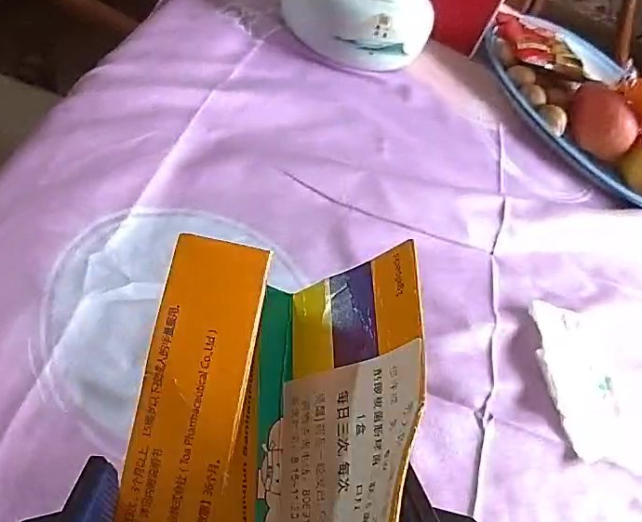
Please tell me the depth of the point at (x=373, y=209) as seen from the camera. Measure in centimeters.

around 40.2 centimeters

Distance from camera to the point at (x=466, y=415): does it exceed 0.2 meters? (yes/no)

yes

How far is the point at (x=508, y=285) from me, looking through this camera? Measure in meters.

around 0.406 meters

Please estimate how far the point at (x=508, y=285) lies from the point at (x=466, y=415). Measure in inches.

around 4.6 inches

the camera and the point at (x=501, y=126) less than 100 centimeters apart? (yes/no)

yes

